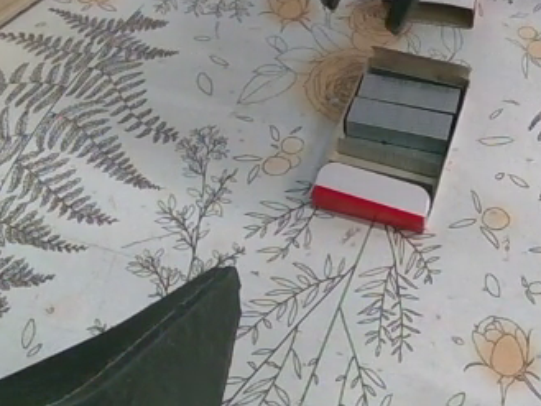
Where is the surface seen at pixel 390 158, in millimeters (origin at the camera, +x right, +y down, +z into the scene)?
(41, -15, 235)

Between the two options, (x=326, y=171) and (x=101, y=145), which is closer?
(x=326, y=171)

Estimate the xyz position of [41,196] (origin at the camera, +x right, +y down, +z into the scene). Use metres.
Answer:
(-0.073, -0.002, 0.249)

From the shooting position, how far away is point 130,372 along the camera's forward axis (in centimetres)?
9.6

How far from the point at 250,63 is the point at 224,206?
69 mm

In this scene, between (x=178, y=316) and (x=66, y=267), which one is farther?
(x=66, y=267)

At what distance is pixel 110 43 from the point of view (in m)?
0.29

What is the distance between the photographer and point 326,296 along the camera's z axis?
0.707ft

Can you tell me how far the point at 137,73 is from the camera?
28.1 cm

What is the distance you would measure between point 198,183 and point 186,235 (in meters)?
0.02

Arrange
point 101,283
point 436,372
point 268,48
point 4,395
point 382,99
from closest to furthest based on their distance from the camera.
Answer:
point 4,395
point 436,372
point 101,283
point 382,99
point 268,48

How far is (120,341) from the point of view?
0.11m

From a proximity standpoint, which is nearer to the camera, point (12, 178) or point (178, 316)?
point (178, 316)

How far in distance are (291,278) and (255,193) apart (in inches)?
1.41

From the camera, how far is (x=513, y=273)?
0.698 ft

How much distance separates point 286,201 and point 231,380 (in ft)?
0.21

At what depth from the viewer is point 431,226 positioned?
0.23m

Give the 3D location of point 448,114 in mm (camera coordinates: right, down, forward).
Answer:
(63, -31, 243)

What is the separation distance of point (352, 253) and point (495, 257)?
4.6 centimetres

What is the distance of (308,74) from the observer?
0.27 meters

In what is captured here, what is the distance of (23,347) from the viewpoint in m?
0.22

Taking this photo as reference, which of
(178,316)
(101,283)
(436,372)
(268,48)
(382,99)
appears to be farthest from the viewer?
(268,48)

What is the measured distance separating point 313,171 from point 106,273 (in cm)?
7.3
